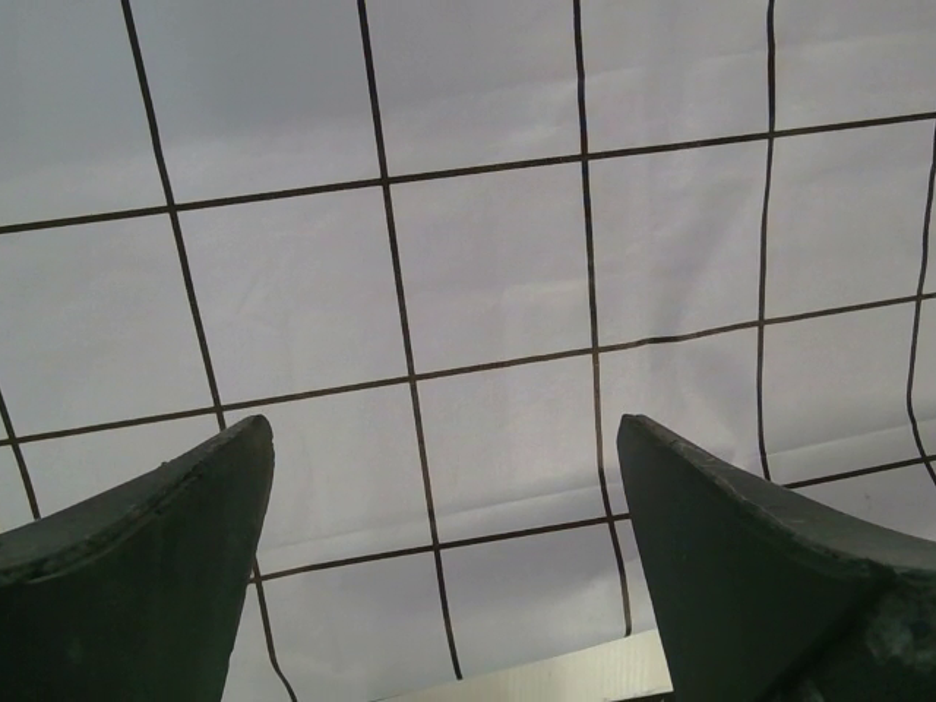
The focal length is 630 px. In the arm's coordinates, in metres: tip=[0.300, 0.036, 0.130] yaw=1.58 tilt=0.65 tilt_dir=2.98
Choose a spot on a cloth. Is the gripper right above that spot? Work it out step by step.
Cloth: at (489, 263)
Going straight down, the gripper lands at: (410, 327)
Error right in the image ≈ 0.033 m
Error up in the image ≈ 0.026 m
Image right, in the arm's axes = (cos(yaw), sin(yaw)) = (cos(1.58), sin(1.58)) = (-0.009, 1.000)
Image up, in the arm's axes = (-sin(yaw), cos(yaw)) = (-1.000, -0.009)
Move = error right · image right + error up · image up = 0.033 · (-0.009, 1.000) + 0.026 · (-1.000, -0.009) = (-0.026, 0.033) m
New position = tip + move = (0.300, 0.036) + (-0.026, 0.033) = (0.274, 0.069) m
Distance to move = √((-0.026)² + 0.033²) = 0.042 m
Lined up (within 0.02 m)? 0.042 ≥ 0.02, so no
